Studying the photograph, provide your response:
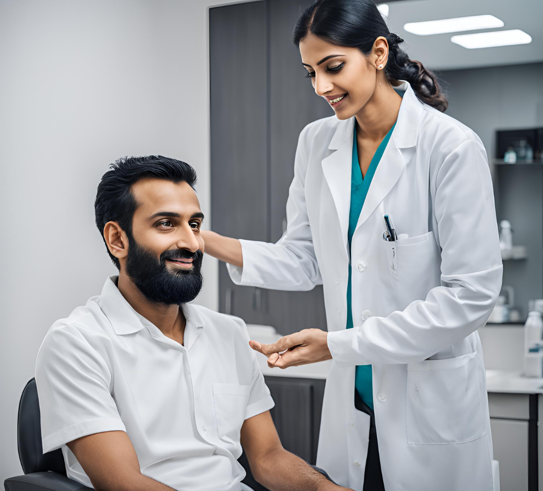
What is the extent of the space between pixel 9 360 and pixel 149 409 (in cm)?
122

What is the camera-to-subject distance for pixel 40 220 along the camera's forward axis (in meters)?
2.29

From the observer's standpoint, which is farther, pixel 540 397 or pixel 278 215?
pixel 278 215

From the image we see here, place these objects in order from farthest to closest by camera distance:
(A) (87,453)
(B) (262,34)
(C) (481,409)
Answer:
(B) (262,34), (C) (481,409), (A) (87,453)

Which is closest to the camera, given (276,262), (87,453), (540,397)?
(87,453)

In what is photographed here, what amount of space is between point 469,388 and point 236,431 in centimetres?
58

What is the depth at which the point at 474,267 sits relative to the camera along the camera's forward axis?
1.25 metres

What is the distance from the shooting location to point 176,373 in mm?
1348

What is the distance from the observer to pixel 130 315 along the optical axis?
1.33 m

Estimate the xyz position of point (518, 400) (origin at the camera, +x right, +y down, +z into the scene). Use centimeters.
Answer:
(90, 57, 209)

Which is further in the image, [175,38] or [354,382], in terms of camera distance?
[175,38]

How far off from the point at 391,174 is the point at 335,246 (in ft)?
0.75

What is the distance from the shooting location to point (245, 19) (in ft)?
8.47

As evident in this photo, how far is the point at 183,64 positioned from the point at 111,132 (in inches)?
19.7

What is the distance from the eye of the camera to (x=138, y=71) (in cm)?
256

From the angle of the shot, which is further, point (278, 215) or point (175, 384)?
point (278, 215)

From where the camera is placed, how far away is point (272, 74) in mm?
2561

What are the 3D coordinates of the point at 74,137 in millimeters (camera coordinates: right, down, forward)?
(-813, -443, 2355)

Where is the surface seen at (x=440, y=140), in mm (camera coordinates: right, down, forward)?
(391, -243, 1320)

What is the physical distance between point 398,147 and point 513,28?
49.9 inches

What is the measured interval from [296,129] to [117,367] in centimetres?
157

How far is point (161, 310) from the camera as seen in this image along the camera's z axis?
1.42 m

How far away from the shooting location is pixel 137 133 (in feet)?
8.45
